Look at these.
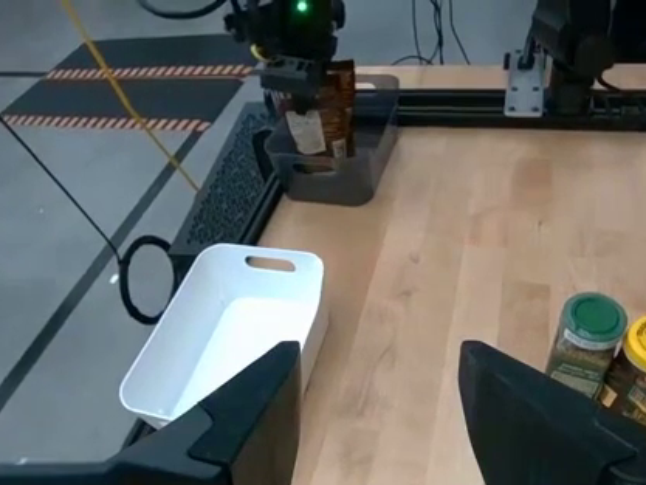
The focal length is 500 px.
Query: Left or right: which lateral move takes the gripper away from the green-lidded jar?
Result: left
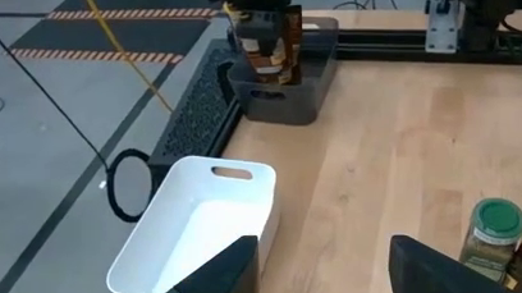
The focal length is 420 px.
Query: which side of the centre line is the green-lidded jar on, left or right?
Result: right
